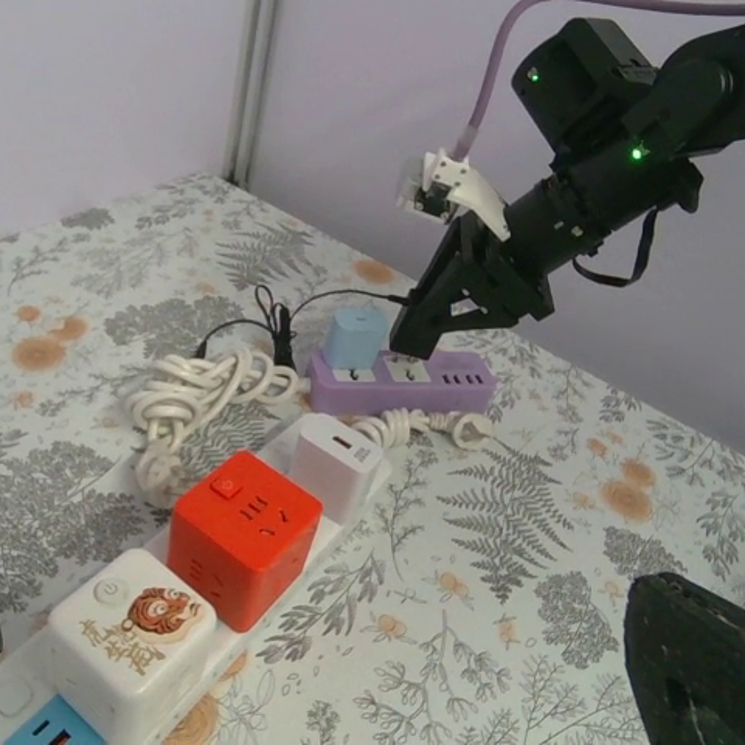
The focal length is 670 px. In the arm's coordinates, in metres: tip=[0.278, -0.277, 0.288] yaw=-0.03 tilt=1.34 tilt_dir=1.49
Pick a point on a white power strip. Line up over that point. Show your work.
White power strip: pixel (22, 691)
Going straight down, the gripper lands: below the picture
Gap right in the picture: about -0.085 m
Gap up in the picture: about 0.097 m
Picture right, in the arm's axes = (cos(yaw), sin(yaw)) = (cos(-0.03), sin(-0.03)) = (1.000, -0.030)
Picture up, in the arm's axes = (-sin(yaw), cos(yaw)) = (0.030, 1.000)
Move = gap right * picture right + gap up * picture up = -0.085 * (1.000, -0.030) + 0.097 * (0.030, 1.000) = (-0.082, 0.100) m
New position = tip + move = (0.278, -0.277) + (-0.082, 0.100) = (0.196, -0.177) m
Distance to move = sqrt((-0.082)^2 + 0.100^2) = 0.129 m
Lined up before moving (within 0.02 m)? 0.129 >= 0.02, so no
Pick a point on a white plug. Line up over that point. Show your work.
White plug: pixel (337, 457)
Going straight down, the gripper lands: below the picture
Gap right in the picture: about 0.060 m
Gap up in the picture: about 0.228 m
Picture right, in the arm's axes = (cos(yaw), sin(yaw)) = (cos(-0.03), sin(-0.03)) = (1.000, -0.030)
Picture up, in the arm's axes = (-sin(yaw), cos(yaw)) = (0.030, 1.000)
Move = gap right * picture right + gap up * picture up = 0.060 * (1.000, -0.030) + 0.228 * (0.030, 1.000) = (0.067, 0.226) m
New position = tip + move = (0.278, -0.277) + (0.067, 0.226) = (0.345, -0.051) m
Distance to move = sqrt(0.067^2 + 0.226^2) = 0.236 m
Lined up before moving (within 0.02 m)? 0.236 >= 0.02, so no
